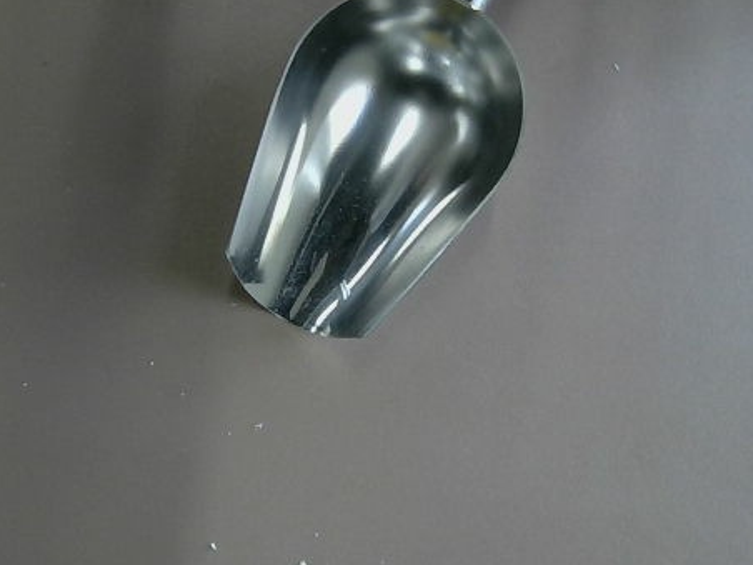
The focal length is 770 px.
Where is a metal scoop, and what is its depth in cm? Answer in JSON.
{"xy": [375, 180], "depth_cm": 32.0}
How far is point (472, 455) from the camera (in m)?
0.344
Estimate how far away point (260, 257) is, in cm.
31.7
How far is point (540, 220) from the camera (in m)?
0.348
